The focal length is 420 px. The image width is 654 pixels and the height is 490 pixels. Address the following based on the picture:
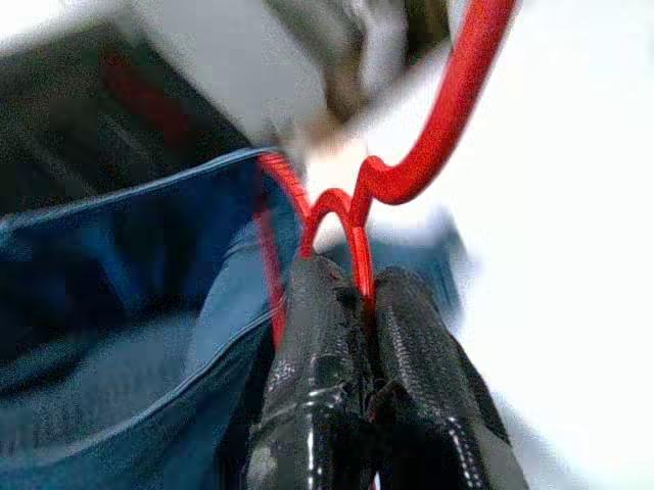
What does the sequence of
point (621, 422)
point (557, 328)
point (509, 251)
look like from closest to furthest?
point (621, 422) < point (557, 328) < point (509, 251)

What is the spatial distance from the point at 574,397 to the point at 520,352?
0.040m

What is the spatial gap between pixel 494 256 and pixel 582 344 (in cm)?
9.9

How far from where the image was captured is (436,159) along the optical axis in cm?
6.2

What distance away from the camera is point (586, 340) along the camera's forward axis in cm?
21.0

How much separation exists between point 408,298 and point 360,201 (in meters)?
0.025

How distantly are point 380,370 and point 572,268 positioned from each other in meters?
0.223

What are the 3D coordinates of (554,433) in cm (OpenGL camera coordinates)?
(10.4, -8.9, -19.0)

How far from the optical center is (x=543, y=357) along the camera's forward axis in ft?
0.722

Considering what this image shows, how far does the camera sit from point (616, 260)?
0.229m

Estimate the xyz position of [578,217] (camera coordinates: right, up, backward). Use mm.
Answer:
(162, 14, -269)

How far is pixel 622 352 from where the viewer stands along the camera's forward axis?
19.4 centimetres

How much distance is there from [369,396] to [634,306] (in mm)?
202

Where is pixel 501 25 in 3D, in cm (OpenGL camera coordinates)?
(2.2, 2.7, -5.2)

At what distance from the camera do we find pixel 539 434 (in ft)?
0.639

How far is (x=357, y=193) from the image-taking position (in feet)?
0.296

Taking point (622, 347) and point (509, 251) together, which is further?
point (509, 251)

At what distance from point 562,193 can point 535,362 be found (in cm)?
13.6

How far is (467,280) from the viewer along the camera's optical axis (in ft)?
0.991

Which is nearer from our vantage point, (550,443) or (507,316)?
(550,443)

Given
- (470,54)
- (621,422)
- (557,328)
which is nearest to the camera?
(470,54)

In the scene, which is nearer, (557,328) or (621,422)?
(621,422)

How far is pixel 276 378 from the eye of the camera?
0.062 metres
